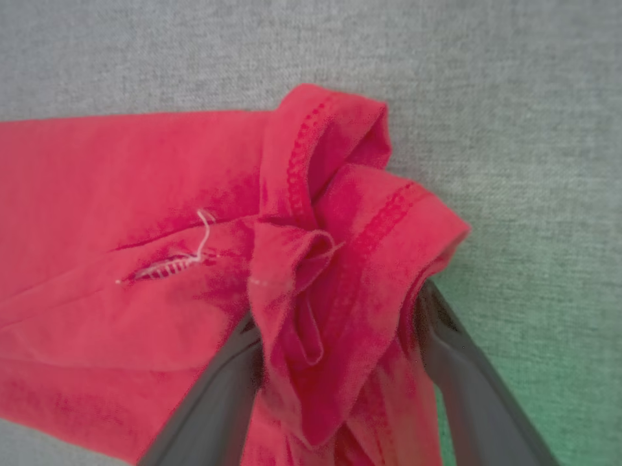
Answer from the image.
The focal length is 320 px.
Prompt: Is point column 373, row 210 further away from the camera than the garment seen at column 91, row 193? Write 1 for yes and 0 for no.
Response: 0

Prompt: 5.2 cm — is point column 619, row 268 closer than that to the camera? Write 1 for yes and 0 for no.
Response: 0

Prompt: Please report the distance between the lens and point column 504, row 100. Round it.
Response: 8 cm

